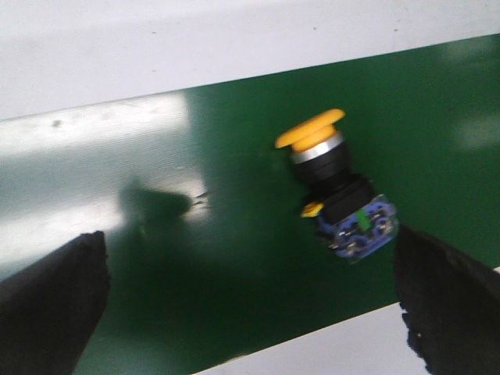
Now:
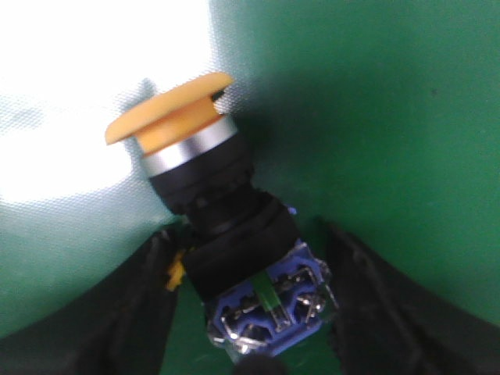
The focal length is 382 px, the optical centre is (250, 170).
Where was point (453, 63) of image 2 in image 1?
[383, 107]
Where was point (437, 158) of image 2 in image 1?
[380, 161]
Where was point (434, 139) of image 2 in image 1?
[377, 149]
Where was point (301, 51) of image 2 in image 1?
[300, 103]
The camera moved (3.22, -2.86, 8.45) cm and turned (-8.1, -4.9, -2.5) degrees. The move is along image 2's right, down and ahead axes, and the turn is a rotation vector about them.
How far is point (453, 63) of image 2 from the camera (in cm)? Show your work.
In image 1: (383, 107)
Lens distortion: small
Without the rotation = (383, 107) rotated by (8.1, 4.9, 2.5) degrees = (430, 54)
Parallax in x = 430 - 453 = -23 px
Pixels from centre = 430 - 250 = 180 px
Depth = (focal length × move right - pixels from centre × move ahead) / parallax = (382 × 3.22 - 180 × 8.45) / (-23) = (1230.04 - 1521) / (-23) = -290.96 / (-23) = 12.7 cm
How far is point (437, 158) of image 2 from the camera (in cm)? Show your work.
In image 1: (380, 161)
Lens distortion: small
Without the rotation = (380, 161) rotated by (8.1, 4.9, 2.5) degrees = (421, 112)
Parallax in y = 112 - 158 = -46 px
Pixels from centre = 112 - 170 = -58 px
Depth = (focal length × move down - pixels from centre × move ahead) / parallax = (382 × (-2.86) - (-58) × 8.45) / (-46) = (-1092.52 - (-490.1)) / (-46) = -602.42 / (-46) = 13.1 cm
